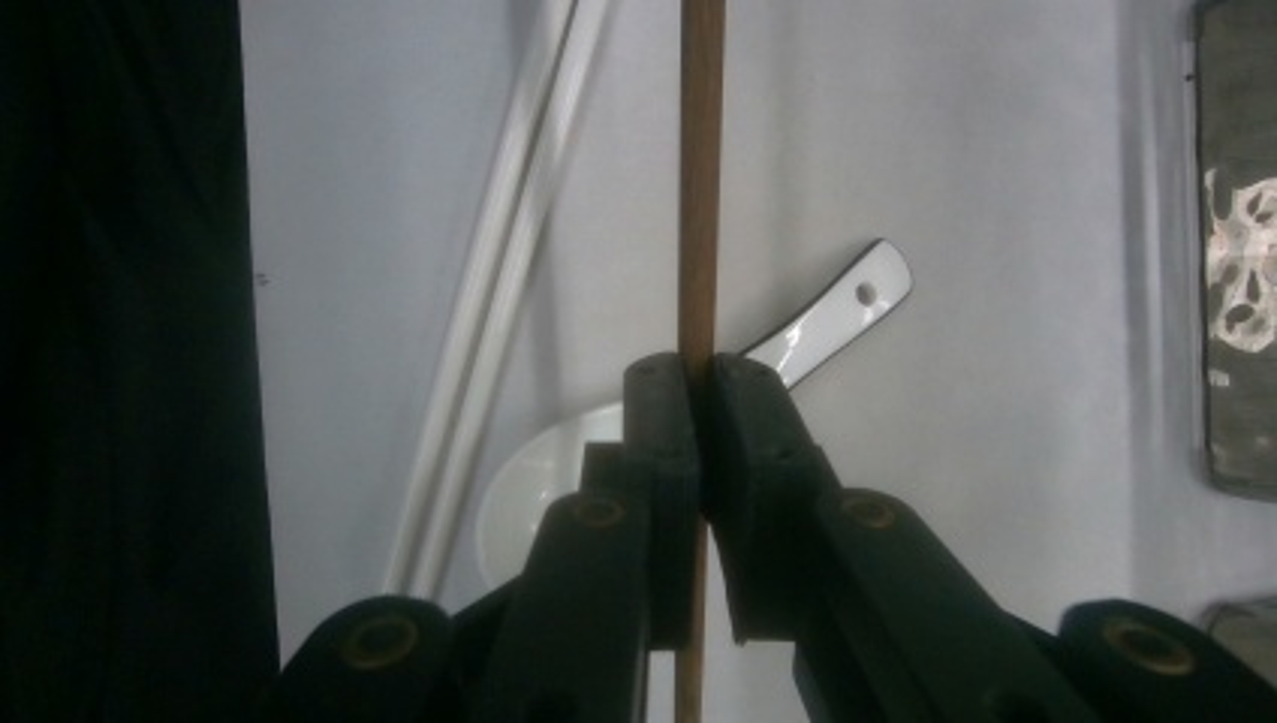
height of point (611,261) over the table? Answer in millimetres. 0 millimeters
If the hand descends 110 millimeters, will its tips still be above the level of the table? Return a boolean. false
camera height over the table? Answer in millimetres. 168 millimeters
